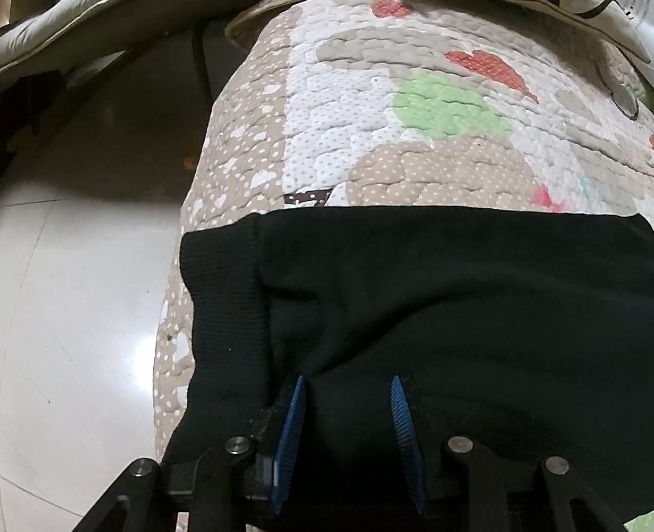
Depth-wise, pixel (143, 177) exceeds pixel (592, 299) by 44.5cm.
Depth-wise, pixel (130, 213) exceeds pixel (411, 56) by 31.4cm.
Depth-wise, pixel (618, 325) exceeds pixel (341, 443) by 2.6cm.
